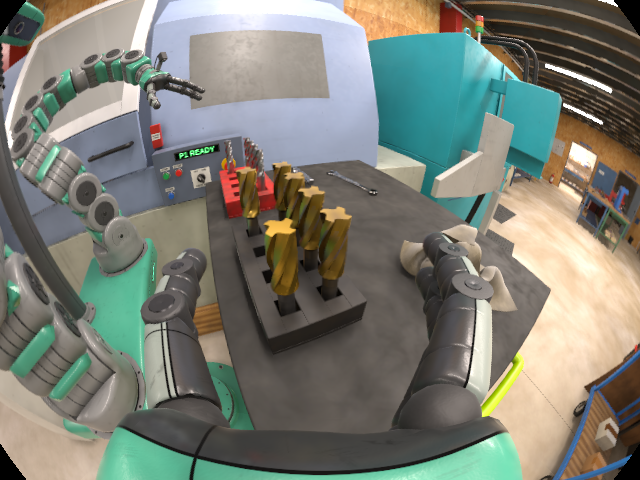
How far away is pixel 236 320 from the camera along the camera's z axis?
0.763ft

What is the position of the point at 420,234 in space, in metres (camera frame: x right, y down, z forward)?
(0.180, -0.010, 0.382)

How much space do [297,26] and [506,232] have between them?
3.16 m

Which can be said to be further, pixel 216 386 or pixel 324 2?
pixel 324 2

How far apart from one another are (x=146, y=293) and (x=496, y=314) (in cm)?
68.4

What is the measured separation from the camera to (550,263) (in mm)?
1811

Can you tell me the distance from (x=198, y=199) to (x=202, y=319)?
71.6 cm

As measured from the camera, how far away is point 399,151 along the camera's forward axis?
166.3cm

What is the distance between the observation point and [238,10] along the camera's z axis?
24.04 inches

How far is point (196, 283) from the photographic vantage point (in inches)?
4.19

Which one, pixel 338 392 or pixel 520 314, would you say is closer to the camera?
pixel 338 392

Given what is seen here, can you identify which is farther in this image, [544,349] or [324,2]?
[544,349]

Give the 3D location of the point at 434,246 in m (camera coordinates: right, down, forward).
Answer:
(0.060, 0.003, 0.109)

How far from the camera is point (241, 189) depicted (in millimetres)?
261

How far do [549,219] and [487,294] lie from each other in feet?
17.19

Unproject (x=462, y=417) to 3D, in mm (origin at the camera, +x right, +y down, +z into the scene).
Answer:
(27, 33, 28)

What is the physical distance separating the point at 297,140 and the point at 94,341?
955 mm

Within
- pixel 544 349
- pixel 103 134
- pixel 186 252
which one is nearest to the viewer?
pixel 186 252

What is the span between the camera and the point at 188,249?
0.398ft

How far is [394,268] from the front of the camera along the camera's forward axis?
0.31 metres

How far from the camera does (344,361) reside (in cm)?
20.0

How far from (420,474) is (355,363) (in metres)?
0.20

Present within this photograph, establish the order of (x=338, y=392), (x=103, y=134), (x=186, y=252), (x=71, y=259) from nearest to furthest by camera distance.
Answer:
(x=186, y=252), (x=338, y=392), (x=103, y=134), (x=71, y=259)
